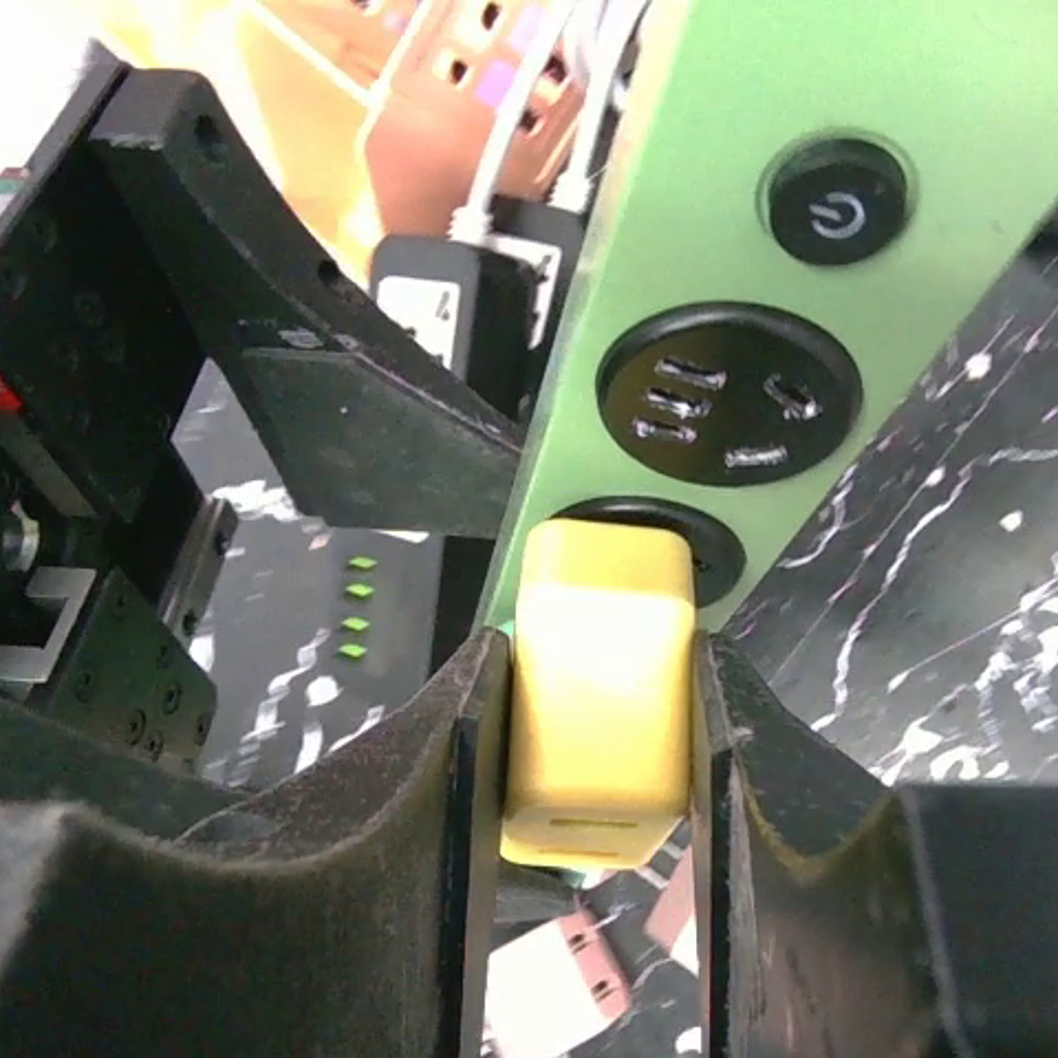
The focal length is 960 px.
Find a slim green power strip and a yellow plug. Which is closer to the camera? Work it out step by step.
Slim green power strip: at (856, 144), depth ~ 9.8 cm
Yellow plug: at (596, 799), depth ~ 12.9 cm
Compare the depths: 9.8 < 12.9
Closer: slim green power strip
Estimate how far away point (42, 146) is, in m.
0.14
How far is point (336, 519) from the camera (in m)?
0.22
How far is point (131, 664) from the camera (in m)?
0.17
